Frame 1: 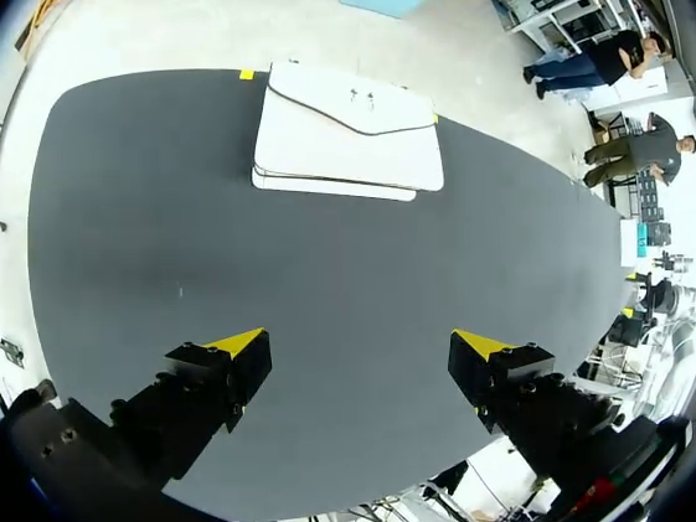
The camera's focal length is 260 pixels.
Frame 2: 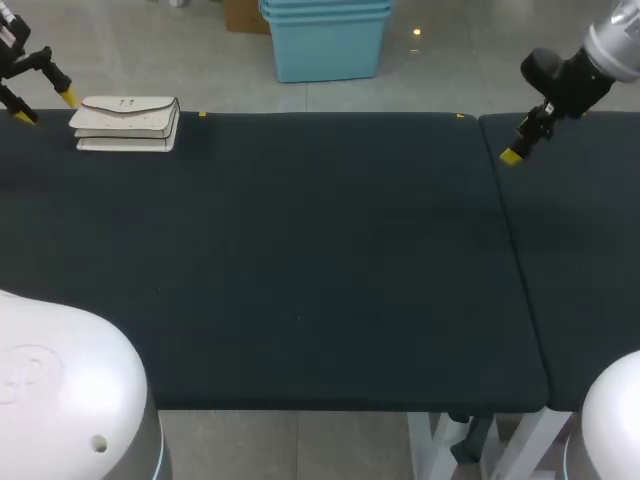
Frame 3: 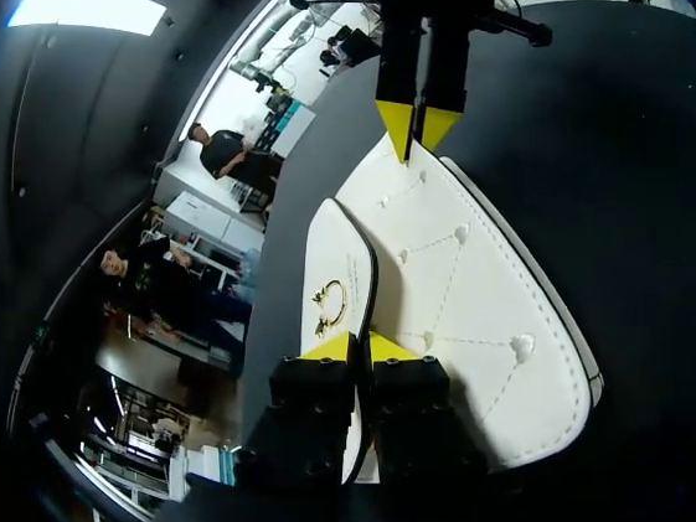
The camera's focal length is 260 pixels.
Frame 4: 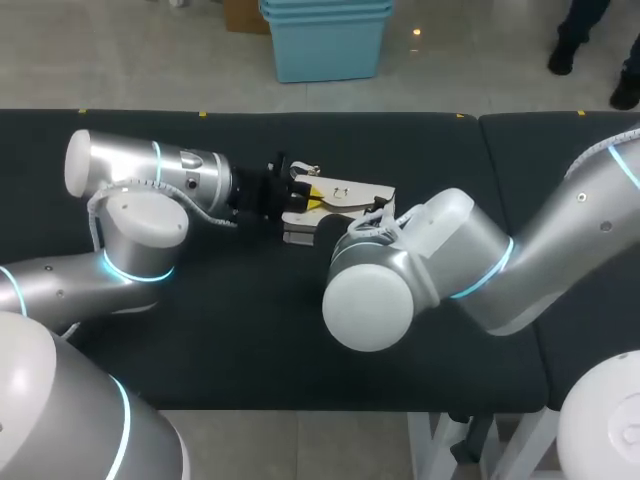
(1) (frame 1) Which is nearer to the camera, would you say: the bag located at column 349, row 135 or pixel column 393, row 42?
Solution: the bag located at column 349, row 135
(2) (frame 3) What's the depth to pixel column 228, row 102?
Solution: about 4242 mm
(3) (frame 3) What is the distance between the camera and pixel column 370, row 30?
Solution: about 3370 mm
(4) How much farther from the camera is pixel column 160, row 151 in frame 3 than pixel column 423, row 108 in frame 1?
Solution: 4118 mm
